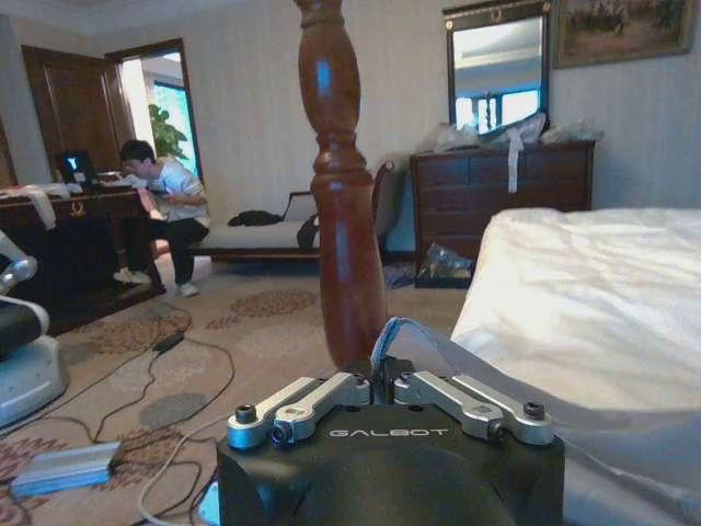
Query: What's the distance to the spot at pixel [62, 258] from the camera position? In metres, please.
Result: 2.785 metres
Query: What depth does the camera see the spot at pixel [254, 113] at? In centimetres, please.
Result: 386.5 centimetres
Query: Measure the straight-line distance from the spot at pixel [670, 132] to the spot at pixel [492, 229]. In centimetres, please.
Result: 249.3 centimetres
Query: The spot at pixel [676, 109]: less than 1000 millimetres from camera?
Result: No
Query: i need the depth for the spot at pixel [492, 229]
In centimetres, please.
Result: 133.4 centimetres
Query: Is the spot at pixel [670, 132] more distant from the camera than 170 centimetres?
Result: Yes
